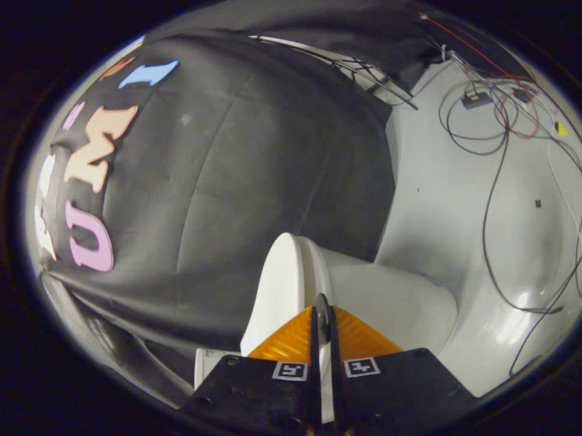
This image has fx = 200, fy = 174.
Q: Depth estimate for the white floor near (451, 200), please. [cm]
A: 34.0 cm
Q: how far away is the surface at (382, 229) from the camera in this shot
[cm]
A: 61.6 cm
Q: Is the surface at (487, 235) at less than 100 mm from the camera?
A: no
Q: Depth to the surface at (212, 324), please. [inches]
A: 25.1 in
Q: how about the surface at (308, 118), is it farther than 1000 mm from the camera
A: no
